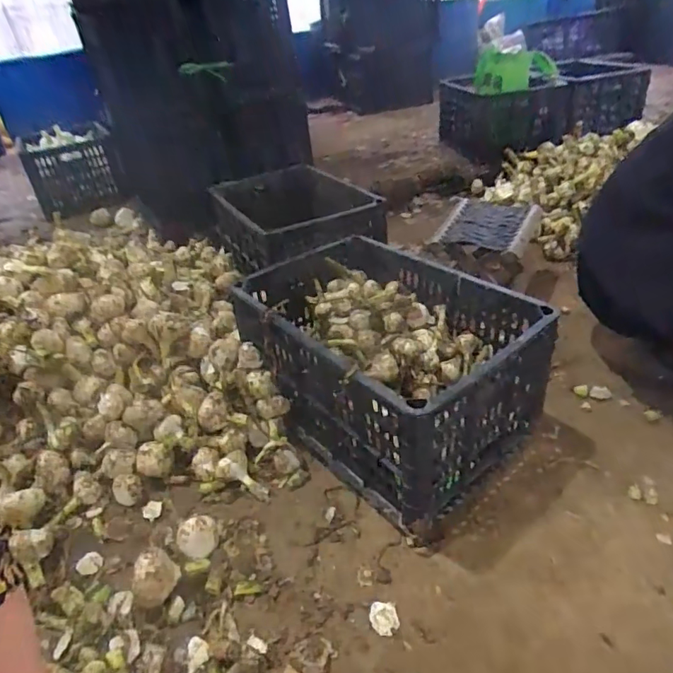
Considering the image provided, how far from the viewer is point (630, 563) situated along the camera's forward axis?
62.0 cm

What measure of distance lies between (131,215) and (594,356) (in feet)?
3.928

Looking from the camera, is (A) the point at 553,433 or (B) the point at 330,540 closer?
(B) the point at 330,540

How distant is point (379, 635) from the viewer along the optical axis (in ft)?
1.890

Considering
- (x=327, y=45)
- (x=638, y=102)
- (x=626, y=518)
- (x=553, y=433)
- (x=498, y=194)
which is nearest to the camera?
(x=626, y=518)

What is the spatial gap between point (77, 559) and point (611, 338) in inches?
36.93

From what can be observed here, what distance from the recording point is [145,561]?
605mm

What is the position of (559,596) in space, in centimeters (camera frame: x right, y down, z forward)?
(26.7, 31.1, 59.5)

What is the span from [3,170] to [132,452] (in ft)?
6.170

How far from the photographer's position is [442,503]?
675 millimetres

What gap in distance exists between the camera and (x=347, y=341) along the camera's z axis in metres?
0.778

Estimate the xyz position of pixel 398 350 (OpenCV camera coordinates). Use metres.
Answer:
(0.094, 0.022, 0.752)

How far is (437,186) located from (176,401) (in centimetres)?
118.7

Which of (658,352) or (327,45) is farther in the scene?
(327,45)

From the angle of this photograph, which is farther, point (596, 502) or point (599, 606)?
point (596, 502)

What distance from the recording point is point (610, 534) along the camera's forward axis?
65.4 cm

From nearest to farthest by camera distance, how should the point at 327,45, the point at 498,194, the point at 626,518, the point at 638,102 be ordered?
1. the point at 626,518
2. the point at 498,194
3. the point at 638,102
4. the point at 327,45

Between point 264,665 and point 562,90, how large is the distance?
1.783 m

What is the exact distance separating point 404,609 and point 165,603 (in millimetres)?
293

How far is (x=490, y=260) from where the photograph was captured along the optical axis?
1.015m

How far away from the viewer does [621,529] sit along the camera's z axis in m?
0.658

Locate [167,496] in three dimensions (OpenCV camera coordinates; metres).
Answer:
(-0.259, 0.246, 0.764)

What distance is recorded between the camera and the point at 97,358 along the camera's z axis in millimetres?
862
